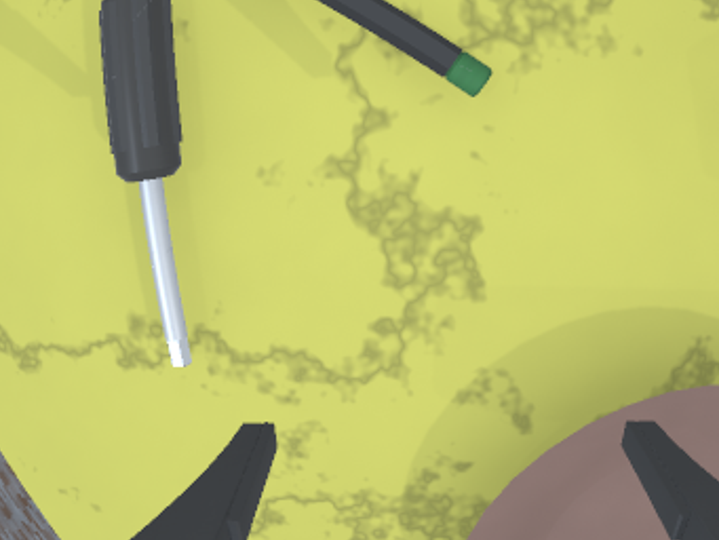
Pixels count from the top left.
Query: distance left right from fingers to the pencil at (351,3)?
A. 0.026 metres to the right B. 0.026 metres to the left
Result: B
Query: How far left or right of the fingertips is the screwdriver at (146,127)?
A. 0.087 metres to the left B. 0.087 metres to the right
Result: A
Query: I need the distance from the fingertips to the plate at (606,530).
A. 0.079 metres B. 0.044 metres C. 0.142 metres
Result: C
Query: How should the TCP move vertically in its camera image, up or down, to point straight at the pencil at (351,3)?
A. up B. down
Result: A
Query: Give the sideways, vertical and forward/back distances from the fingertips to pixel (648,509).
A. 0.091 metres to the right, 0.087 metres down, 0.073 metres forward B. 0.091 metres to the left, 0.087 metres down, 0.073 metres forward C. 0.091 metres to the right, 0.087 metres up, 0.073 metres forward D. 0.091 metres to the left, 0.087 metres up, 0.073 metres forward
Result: A
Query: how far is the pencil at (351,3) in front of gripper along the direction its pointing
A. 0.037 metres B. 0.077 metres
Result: B
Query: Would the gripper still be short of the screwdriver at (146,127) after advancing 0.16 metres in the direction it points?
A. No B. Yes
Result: A
